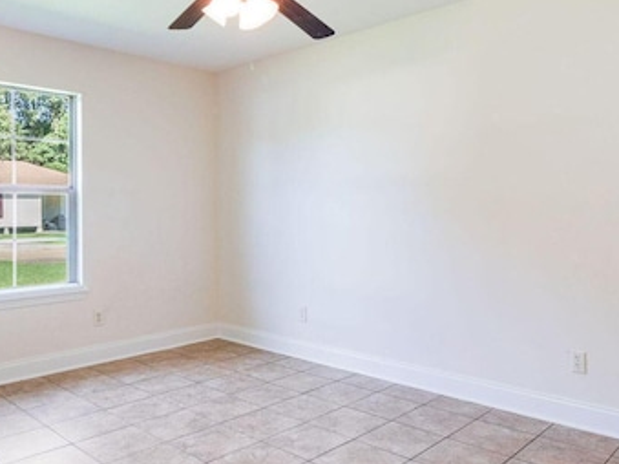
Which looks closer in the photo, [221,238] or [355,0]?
[355,0]

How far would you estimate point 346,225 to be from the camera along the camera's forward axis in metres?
4.36

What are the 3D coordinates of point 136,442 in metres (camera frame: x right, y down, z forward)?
(-0.94, 1.13, 3.02)

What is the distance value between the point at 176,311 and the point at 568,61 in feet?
12.3

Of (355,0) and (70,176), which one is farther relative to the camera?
(70,176)

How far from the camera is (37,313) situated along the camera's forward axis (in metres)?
4.22

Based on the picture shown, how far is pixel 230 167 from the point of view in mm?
5281

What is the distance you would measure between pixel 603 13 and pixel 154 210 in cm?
368

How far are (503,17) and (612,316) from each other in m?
1.86

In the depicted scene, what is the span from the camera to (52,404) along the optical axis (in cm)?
359

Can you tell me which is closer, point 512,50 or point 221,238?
point 512,50

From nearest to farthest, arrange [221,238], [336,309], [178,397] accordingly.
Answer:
1. [178,397]
2. [336,309]
3. [221,238]

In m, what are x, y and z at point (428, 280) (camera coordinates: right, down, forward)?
(0.81, 0.33, 3.85)

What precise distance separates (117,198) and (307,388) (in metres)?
2.23

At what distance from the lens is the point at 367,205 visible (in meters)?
4.19

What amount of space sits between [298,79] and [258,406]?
2.61m

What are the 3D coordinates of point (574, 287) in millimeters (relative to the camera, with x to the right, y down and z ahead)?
(1499, 313, 3221)

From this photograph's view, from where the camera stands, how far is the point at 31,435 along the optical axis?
10.2 feet

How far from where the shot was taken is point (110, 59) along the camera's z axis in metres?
4.55

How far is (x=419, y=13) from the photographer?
3762 mm

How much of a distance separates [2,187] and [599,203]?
13.0ft

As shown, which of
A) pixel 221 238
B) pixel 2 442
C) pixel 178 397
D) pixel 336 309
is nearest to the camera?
pixel 2 442

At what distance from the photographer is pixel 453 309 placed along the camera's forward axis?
373cm
